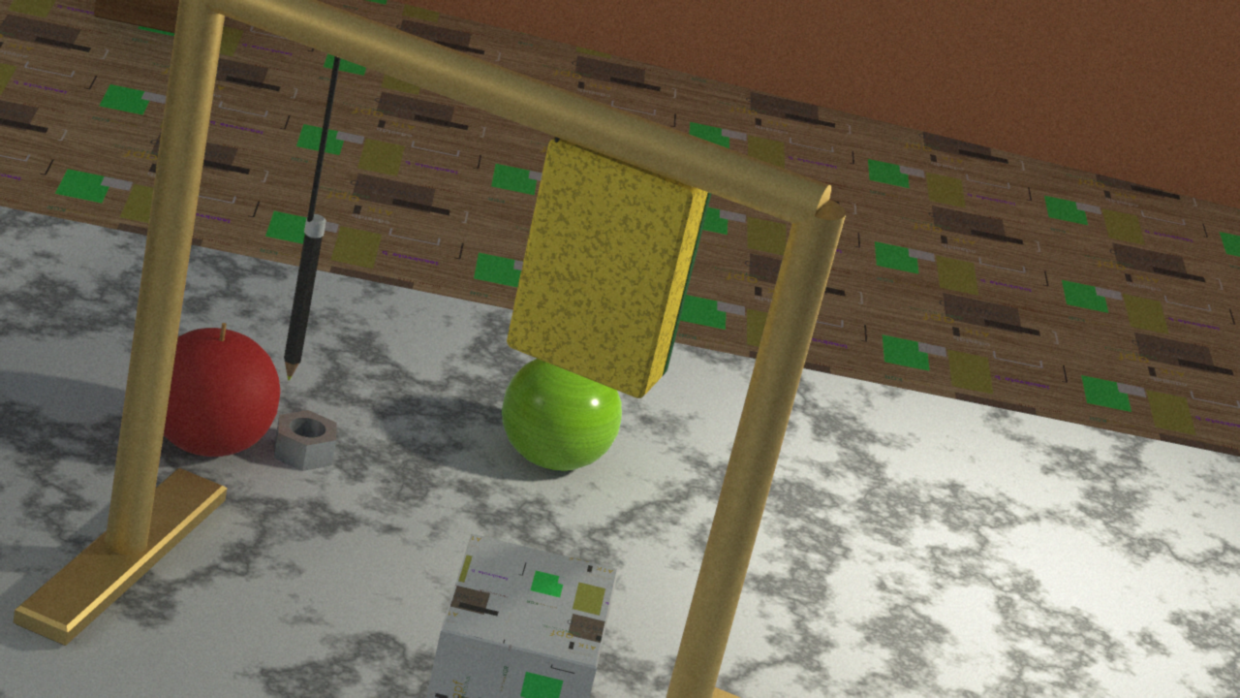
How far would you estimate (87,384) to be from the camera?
61.40 inches

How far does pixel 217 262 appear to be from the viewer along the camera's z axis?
170.9 centimetres

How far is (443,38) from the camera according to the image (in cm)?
399.2

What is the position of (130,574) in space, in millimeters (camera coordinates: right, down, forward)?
(-246, 113, 1396)

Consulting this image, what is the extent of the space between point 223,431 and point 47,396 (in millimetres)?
118

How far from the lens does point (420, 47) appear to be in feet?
4.038

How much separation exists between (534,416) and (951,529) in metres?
0.259

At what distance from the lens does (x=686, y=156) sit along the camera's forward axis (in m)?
1.199

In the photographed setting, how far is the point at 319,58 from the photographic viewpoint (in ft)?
12.619

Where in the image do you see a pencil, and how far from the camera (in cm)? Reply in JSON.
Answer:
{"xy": [303, 293], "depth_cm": 131.2}

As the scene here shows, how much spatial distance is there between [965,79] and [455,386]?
2.480 meters

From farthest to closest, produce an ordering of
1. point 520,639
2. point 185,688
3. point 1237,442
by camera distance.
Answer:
point 1237,442 → point 185,688 → point 520,639

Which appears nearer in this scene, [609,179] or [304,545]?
[609,179]

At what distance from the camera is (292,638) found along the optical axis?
1.395 metres

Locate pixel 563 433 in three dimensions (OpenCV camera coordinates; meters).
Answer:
(-0.032, 0.047, 1.546)

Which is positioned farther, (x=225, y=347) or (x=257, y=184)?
(x=257, y=184)

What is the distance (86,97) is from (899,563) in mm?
2242

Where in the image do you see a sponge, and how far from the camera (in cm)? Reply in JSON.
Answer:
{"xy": [606, 269], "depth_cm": 124.3}

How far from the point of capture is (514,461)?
1581 mm
